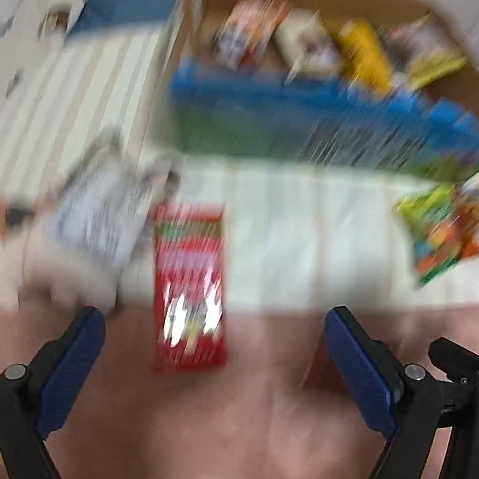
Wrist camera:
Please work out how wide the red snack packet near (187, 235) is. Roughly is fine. That'd be about 2 inches.
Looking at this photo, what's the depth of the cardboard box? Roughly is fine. About 7 inches.
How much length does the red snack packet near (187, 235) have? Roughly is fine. I make the red snack packet near (187, 235) about 5 inches.
